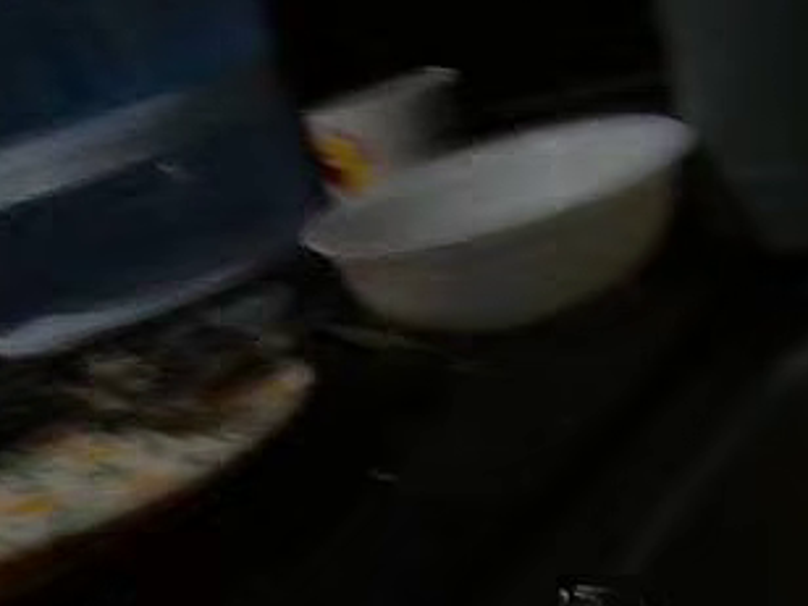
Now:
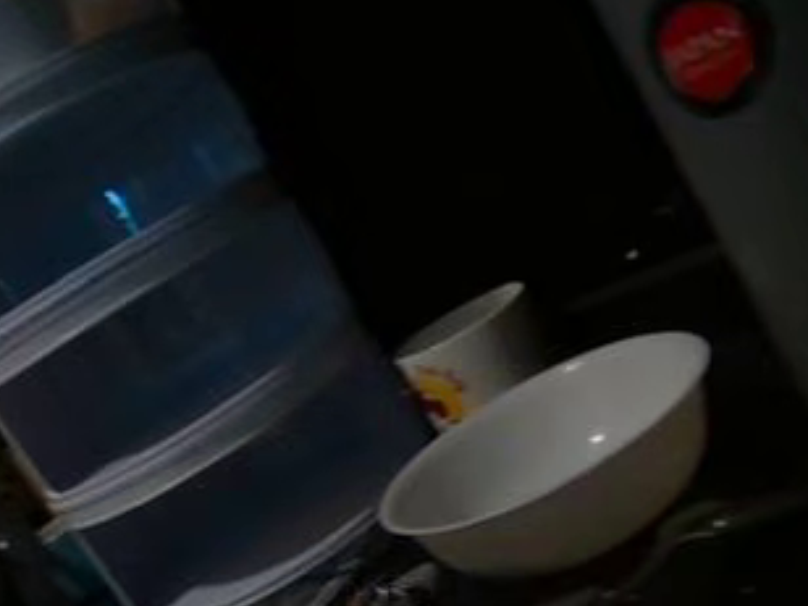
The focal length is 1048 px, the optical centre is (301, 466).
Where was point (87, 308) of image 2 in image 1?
out of view
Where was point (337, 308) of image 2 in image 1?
[256, 47]
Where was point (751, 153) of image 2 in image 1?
out of view
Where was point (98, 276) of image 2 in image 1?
out of view
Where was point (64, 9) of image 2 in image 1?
out of view
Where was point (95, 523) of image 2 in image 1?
out of view
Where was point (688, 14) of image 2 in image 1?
out of view
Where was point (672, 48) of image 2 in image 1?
out of view
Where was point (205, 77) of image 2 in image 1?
out of view
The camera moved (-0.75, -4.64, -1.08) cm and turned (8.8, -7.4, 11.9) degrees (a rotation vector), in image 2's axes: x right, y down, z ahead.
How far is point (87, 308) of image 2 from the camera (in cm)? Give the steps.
Same point in image 1: out of view, so can't triangulate
Depth ≈ 57.9 cm
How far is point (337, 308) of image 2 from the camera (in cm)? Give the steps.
Same point in image 1: (256, 47)
Lens distortion: small
Corrected for the turn = (256, 47) rotated by (-8.8, 7.4, -11.9) degrees = (325, 227)
Disparity in y = 227 − 308 = -81 px
Pixels from centre = 227 − 466 = -239 px
Depth = (focal length × move down − pixels from centre × move ahead) / disparity = (1048 × (-4.64) − (-239) × (-1.08)) / (-81) = (-4862.72 − 258.12) / (-81) = -5120.84 / (-81) = 63.2 cm
